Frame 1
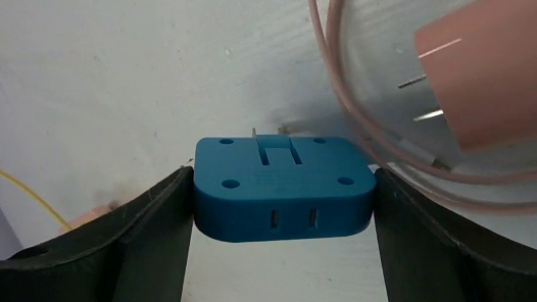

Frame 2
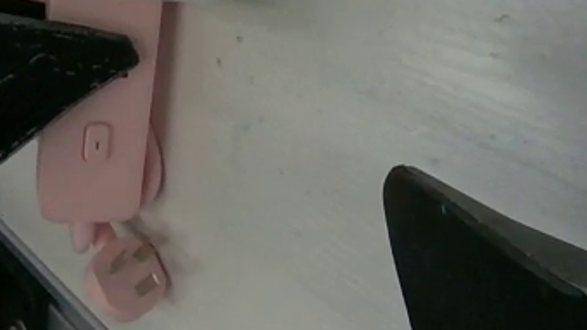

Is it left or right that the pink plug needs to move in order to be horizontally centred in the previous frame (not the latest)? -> left
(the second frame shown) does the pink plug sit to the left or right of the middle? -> left
